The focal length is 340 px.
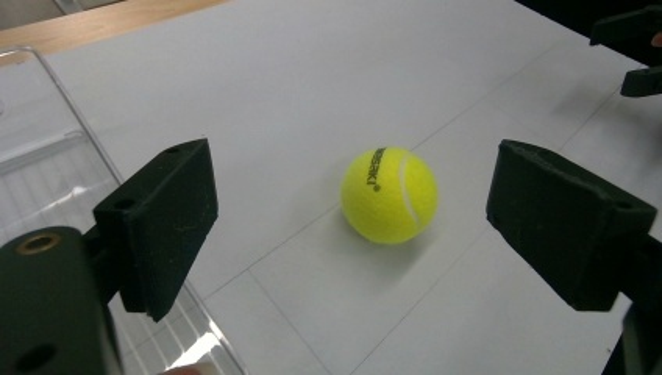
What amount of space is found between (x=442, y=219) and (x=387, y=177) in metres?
0.09

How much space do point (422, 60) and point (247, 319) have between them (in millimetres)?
340

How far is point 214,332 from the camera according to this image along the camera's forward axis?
0.20m

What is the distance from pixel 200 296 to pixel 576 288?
201 millimetres

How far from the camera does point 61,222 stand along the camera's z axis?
0.749 ft

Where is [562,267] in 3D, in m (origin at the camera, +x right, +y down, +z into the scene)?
(0.052, 0.018, 0.075)

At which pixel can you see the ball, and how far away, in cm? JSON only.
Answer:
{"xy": [387, 194], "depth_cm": 20.8}

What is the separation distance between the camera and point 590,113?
385 mm

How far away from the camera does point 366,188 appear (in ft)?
0.70

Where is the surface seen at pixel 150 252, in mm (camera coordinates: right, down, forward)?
(-37, 13, 69)

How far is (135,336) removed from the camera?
19.5 centimetres

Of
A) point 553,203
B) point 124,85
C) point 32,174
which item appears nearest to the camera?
point 553,203

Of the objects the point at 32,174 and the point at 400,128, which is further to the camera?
the point at 400,128

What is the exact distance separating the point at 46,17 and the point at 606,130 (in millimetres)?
1972

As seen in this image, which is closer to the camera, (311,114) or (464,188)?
(464,188)

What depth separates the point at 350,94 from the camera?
0.35 m

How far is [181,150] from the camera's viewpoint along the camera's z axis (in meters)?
0.09

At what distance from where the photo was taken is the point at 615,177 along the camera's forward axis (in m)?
0.33
